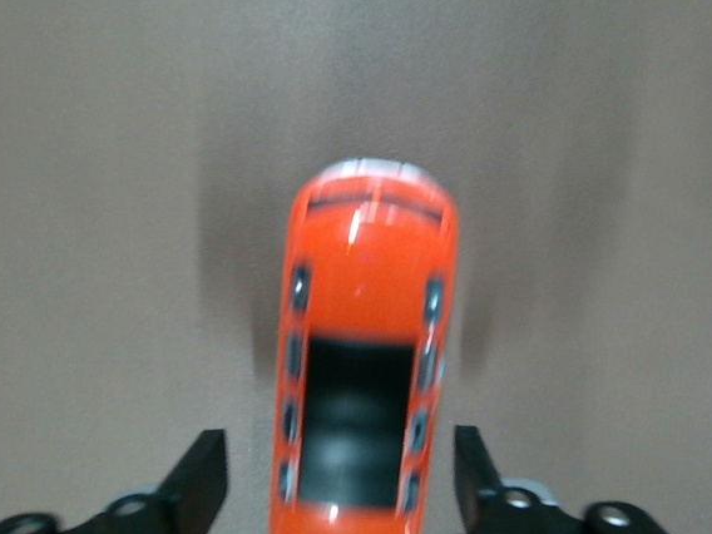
Q: Check if the spot at (241, 440) is closer to camera than the bus at (362, 382). Reply YES or NO.
A: NO
Q: Depth of the spot at (125, 316) from the viewer? Round it. Tell me briefly.
A: Its depth is about 17 centimeters.
Q: Less than 26 centimeters from the camera: is that where the spot at (653, 298) is? Reply YES or NO.
A: YES
Q: What depth does the camera see the spot at (356, 408) at? Round it. Tell me briefly.
A: Around 14 centimeters.
Q: Does the spot at (316, 434) sit beyond the 20 centimeters mark from the camera? Reply YES or NO.
A: NO
Q: How far from the spot at (316, 434) is the bus at (362, 382)? Round it. Tell me briefly.
A: Roughly 2 centimeters.
Q: Is the spot at (95, 83) less than 30 centimeters away from where the picture was taken? Reply YES or NO.
A: YES
Q: What distance is the spot at (129, 423) from the camera at? Round it. Tell me briefly.
A: Its depth is about 18 centimeters.
